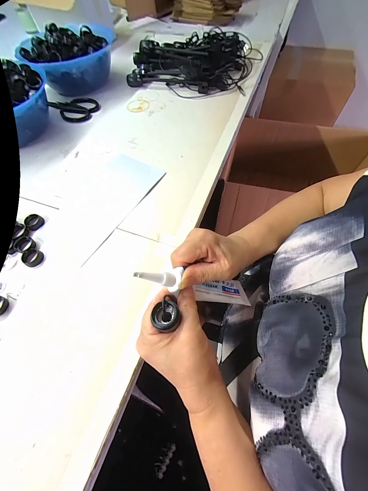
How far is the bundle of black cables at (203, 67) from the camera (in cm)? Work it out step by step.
Opposite edges: (134, 65), (263, 57)
Actual size ≈ 35.9 cm
Apparent size = √((263 − 134)² + (65 − 57)²) = 129 px
Focal length ≈ 200 px
Depth = focal length × actual size / apparent size = 200 × 35.9 / 129 = 55.7 cm
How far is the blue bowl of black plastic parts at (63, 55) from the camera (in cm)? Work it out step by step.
Opposite edges: (14, 55), (111, 55)
Actual size ≈ 25.8 cm
Apparent size = 111 − 14 = 97 px
Depth = focal length × actual size / apparent size = 200 × 25.8 / 97 = 53.2 cm
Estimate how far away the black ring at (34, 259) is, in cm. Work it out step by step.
Opposite edges: (21, 258), (44, 258)
Actual size ≈ 3.7 cm
Apparent size = 44 − 21 = 23 px
Depth = focal length × actual size / apparent size = 200 × 3.7 / 23 = 32.2 cm
